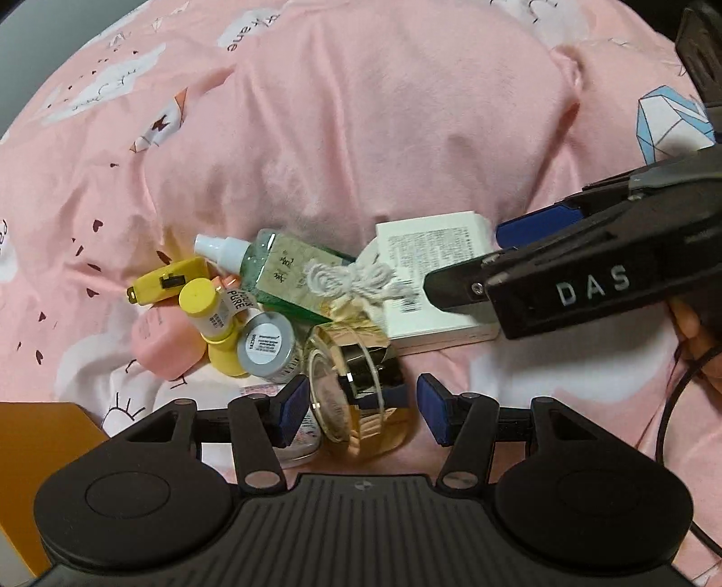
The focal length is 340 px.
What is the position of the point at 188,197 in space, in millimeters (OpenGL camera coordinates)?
(-116, 69, -195)

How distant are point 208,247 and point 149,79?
1.170 ft

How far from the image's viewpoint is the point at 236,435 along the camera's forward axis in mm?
79

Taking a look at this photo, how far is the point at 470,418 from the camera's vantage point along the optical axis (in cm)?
8.8

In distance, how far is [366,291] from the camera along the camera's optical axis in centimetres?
16.5

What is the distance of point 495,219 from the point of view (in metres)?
0.17

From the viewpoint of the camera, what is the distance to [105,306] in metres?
0.20

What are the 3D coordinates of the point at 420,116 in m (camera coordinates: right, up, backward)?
(0.031, 0.102, -0.166)

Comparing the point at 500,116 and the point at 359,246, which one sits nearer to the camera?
the point at 500,116

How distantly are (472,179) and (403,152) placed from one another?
4.0 cm

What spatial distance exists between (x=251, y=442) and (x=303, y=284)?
0.12 m

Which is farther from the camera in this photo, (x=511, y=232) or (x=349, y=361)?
(x=511, y=232)

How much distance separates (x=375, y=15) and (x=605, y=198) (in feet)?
0.62

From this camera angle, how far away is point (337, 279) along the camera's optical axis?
17.7cm

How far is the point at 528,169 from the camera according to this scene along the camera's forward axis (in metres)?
0.15

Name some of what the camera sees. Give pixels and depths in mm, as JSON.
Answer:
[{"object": "pink bed cover", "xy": [361, 113], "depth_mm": 174}, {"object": "pink case", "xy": [163, 347], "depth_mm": 186}, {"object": "yellow-capped bottle", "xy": [203, 307], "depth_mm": 157}, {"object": "green spray bottle", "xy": [280, 270], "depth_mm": 187}, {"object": "yellow tape measure", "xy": [166, 281], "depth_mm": 176}, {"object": "small silver-lidded tin", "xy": [266, 347], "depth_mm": 185}]

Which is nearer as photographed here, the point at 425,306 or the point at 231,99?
the point at 425,306

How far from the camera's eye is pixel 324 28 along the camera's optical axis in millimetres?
176
